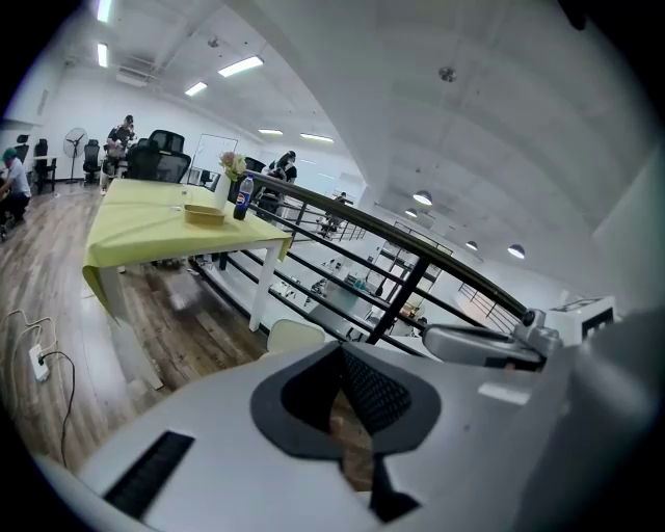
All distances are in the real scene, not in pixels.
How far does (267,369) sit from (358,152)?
140.28 inches

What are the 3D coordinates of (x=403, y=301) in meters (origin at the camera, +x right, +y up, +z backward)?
(0.371, -0.198, -0.802)

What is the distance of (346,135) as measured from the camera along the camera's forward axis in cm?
213.4

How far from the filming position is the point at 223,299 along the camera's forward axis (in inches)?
44.07

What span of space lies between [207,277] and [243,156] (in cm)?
111.6

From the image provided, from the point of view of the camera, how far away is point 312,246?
3.13 m

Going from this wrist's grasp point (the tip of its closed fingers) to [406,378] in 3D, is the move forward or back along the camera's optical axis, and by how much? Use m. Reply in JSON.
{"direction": "back", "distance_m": 0.050}

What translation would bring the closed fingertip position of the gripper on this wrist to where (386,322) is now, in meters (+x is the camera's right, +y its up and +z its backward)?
(0.286, -0.279, -0.748)

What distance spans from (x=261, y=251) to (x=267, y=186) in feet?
3.95

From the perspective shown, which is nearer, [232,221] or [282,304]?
[232,221]

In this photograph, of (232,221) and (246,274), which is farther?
(246,274)

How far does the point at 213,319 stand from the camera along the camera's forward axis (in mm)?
921

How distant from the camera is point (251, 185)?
0.66 m

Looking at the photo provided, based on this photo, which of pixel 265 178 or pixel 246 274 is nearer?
pixel 265 178

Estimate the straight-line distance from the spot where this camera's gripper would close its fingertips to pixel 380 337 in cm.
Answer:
90.5

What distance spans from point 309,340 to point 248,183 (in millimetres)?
739

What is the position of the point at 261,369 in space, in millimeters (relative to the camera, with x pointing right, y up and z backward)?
(-37, -53, -67)

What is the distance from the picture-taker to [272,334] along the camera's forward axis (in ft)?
1.61

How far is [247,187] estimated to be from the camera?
0.65 meters

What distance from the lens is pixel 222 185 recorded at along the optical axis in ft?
2.07

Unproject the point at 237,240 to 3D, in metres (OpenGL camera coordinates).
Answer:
(-0.362, 0.092, -0.525)

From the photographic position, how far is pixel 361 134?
2260 millimetres

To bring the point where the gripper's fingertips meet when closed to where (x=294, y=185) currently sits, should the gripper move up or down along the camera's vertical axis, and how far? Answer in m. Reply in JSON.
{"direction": "up", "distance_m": 0.536}

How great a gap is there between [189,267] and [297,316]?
1.18 metres

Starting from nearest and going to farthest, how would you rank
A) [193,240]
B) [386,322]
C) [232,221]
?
1. [193,240]
2. [232,221]
3. [386,322]

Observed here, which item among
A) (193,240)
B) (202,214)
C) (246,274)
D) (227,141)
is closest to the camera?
(193,240)

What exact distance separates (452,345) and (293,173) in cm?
265.8
